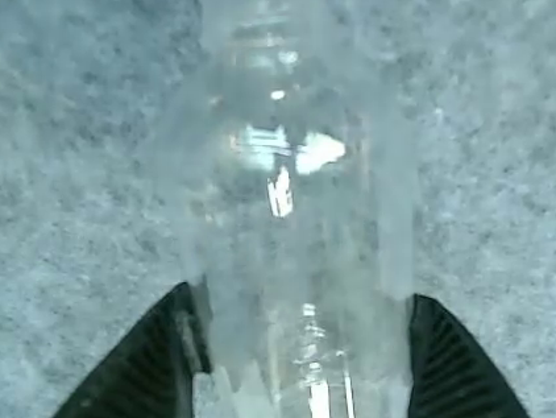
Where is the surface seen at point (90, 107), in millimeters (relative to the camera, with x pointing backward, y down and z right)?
(-130, -22, -40)

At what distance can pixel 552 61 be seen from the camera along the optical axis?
11.2cm

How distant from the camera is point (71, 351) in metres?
0.166

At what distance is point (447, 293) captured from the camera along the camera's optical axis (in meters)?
0.141

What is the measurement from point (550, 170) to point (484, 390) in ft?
0.178

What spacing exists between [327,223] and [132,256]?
5.2cm

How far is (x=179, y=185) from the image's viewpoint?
0.435ft

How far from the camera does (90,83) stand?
0.127m

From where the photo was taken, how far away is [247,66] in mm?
115

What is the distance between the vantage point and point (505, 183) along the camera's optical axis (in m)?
0.125

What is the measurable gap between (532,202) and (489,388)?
0.166 ft

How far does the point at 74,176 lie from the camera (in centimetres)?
13.9

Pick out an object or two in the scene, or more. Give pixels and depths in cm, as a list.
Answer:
- open bottle [285, 145]: 12.0 cm

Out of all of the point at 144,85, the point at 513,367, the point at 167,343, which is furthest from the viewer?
the point at 513,367

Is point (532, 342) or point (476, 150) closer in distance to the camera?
point (476, 150)

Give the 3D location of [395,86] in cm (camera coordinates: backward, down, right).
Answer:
(-11.7, -2.5, 2.4)

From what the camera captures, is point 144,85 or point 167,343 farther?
point 144,85
